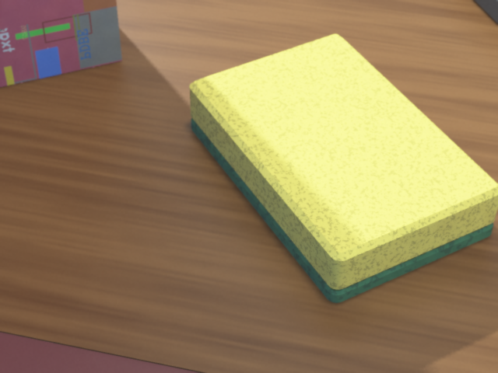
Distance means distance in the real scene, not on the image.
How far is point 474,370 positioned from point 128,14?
0.785ft

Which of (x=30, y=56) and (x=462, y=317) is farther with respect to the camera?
(x=30, y=56)

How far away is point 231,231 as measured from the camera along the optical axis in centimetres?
38.6

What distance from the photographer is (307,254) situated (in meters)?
0.363

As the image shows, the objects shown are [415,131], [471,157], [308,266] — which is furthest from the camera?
[471,157]

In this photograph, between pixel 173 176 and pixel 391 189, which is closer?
pixel 391 189

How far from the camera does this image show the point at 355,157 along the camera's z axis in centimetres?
38.0

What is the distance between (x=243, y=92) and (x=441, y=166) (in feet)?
0.271

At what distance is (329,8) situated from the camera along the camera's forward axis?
1.613 feet

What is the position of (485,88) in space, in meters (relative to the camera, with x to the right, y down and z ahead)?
(0.101, -0.042, 0.449)

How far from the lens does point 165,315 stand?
357 mm

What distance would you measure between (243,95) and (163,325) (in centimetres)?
10.0

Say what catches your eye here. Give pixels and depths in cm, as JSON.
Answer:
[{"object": "sponge", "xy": [341, 165], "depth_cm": 37.6}]

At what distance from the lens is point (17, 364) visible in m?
0.343

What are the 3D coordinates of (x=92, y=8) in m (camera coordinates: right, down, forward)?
(-0.065, -0.074, 0.436)

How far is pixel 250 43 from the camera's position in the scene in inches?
18.55

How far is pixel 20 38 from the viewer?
1.422 feet

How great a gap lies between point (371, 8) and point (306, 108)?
11.2cm
